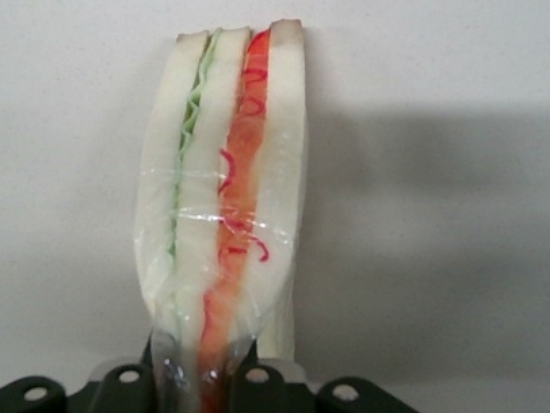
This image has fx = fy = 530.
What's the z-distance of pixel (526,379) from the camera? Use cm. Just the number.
23.3
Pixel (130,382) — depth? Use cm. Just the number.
11.6
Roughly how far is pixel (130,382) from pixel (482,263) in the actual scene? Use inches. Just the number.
6.1
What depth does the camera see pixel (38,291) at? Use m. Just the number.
0.239
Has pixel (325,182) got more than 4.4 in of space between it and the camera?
yes
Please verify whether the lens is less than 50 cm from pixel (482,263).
yes
